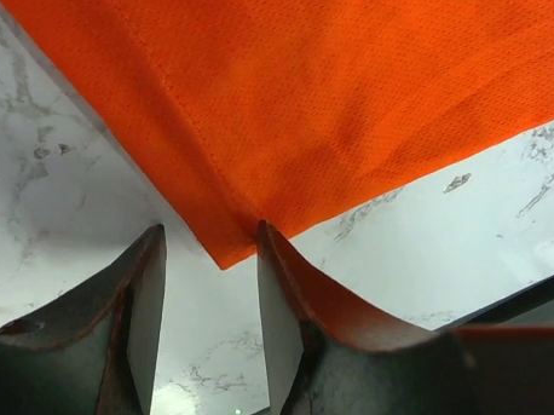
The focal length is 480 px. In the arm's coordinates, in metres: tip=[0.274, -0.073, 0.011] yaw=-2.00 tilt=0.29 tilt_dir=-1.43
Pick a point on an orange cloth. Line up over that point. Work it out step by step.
Orange cloth: pixel (293, 49)
Going straight down, the gripper lands at: (209, 233)
Gap right in the picture: about 0.022 m
Gap up in the picture: about 0.060 m
Picture right, in the arm's axes = (cos(yaw), sin(yaw)) = (cos(-2.00), sin(-2.00)) = (-0.416, -0.909)
Picture up, in the arm's axes = (-sin(yaw), cos(yaw)) = (0.909, -0.416)
Move = gap right * picture right + gap up * picture up = 0.022 * (-0.416, -0.909) + 0.060 * (0.909, -0.416) = (0.045, -0.045) m
Goal = tip + move = (0.274, -0.073) + (0.045, -0.045) = (0.319, -0.118) m
Distance to move = sqrt(0.045^2 + (-0.045)^2) = 0.064 m
Already lined up (within 0.02 m)? 0.064 >= 0.02, so no
